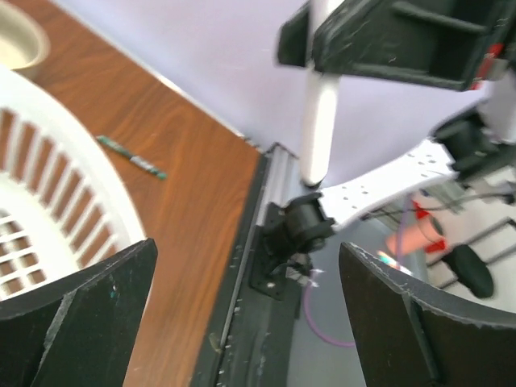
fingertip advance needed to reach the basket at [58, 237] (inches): 5.1
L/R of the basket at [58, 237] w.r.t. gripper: left
